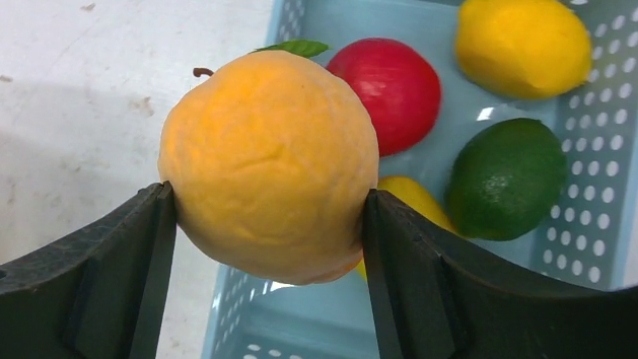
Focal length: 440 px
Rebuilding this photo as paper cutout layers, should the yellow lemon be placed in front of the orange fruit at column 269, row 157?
no
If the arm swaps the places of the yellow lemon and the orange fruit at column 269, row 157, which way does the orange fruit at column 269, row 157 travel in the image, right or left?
right
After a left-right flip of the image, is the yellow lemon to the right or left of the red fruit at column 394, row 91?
left
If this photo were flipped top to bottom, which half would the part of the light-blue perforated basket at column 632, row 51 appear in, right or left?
right
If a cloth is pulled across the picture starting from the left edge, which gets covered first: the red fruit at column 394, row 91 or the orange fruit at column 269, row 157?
the orange fruit
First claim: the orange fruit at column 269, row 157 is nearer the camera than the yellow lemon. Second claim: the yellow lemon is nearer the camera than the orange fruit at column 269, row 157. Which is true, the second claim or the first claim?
the first claim
